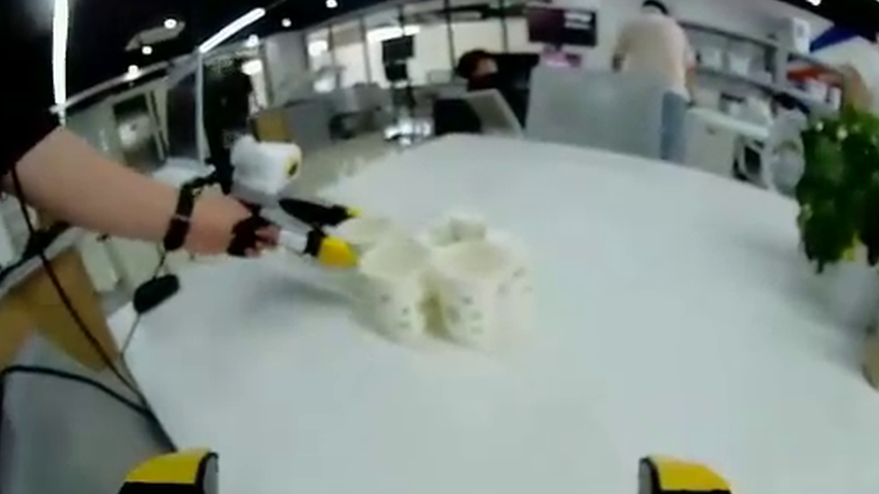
The object referred to as the paper cup at [391, 286] is roughly 10.8cm long.
